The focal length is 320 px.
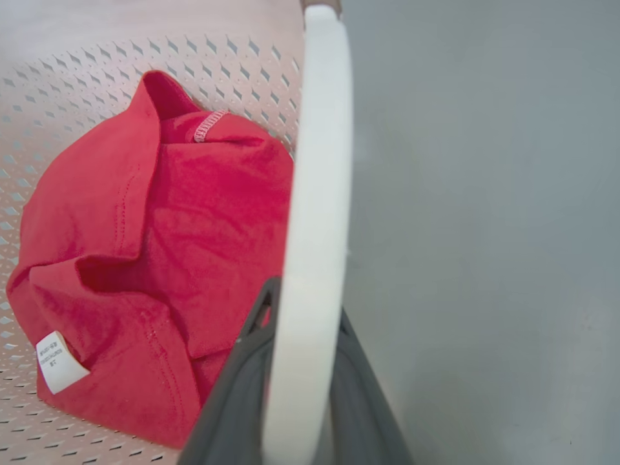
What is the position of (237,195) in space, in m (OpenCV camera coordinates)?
(-0.040, -0.020, 0.170)

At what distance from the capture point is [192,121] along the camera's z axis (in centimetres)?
17.1

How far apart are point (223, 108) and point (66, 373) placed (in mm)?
167

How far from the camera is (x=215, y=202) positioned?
0.556 feet

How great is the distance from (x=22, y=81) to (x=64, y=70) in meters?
0.03

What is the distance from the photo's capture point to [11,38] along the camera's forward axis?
0.16 metres

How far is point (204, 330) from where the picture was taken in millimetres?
160

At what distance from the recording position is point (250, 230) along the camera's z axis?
172 millimetres

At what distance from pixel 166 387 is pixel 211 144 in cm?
12.4

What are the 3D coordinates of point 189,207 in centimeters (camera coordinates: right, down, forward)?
(-6.5, -1.3, 16.7)

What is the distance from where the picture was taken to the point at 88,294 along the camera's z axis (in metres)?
0.14

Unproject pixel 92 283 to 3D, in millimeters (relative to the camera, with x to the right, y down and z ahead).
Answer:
(-109, 26, 151)

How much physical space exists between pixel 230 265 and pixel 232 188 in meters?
0.04

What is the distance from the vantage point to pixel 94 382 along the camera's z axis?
15.0 centimetres

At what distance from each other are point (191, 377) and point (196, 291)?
42 mm

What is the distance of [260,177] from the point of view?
6.67 inches

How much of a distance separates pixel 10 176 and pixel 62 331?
13.0cm

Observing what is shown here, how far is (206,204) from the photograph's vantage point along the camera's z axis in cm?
16.9
